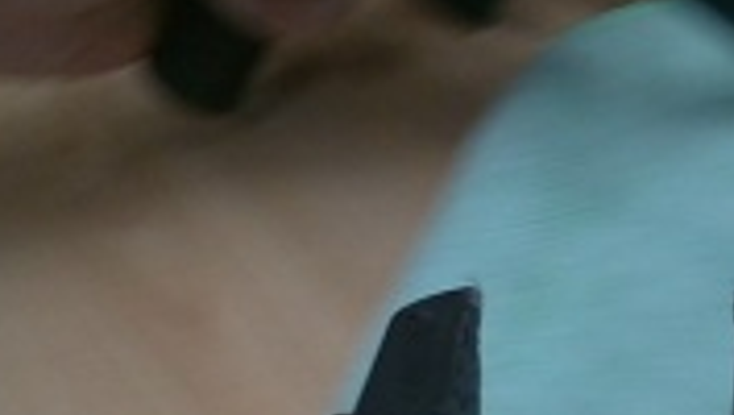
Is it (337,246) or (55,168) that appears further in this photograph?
(55,168)

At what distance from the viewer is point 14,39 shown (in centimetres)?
21.2

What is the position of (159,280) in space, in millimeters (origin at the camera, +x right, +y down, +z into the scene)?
(-44, 16, 205)

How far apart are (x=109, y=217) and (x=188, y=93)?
0.034 metres

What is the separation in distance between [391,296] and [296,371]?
0.078 feet

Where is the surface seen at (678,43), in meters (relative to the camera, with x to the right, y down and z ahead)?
(0.074, -0.039, 0.211)

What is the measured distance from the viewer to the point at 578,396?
153 mm

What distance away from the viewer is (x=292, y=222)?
206mm

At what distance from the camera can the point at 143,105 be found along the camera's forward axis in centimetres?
25.3

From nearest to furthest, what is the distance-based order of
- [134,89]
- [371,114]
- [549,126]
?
[549,126] → [371,114] → [134,89]

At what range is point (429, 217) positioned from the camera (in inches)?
7.68

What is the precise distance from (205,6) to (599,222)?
100mm

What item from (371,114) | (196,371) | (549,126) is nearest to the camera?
(196,371)

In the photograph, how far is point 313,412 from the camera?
16.8cm

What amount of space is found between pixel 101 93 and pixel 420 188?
105 millimetres

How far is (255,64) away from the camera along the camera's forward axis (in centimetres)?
22.4

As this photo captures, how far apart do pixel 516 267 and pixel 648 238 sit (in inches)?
1.07

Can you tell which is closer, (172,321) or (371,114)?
(172,321)

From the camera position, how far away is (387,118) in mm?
222

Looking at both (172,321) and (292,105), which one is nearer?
(172,321)

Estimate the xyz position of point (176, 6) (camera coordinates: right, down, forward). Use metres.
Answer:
(-0.041, -0.044, 0.218)

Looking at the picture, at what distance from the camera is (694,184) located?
0.179 metres

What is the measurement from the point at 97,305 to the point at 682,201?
12.6 centimetres
